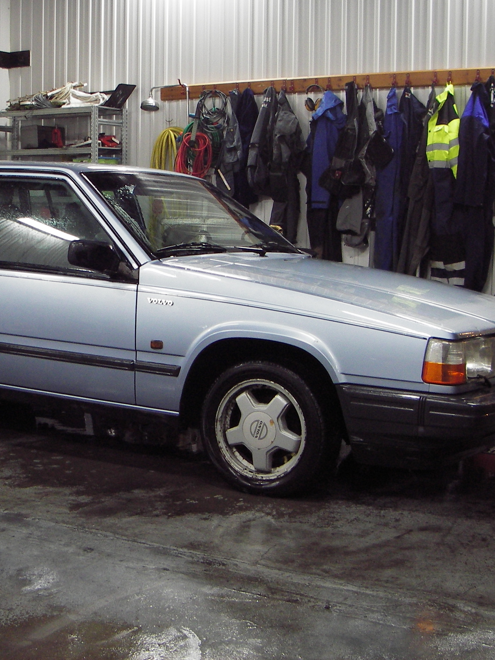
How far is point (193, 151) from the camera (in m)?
7.755
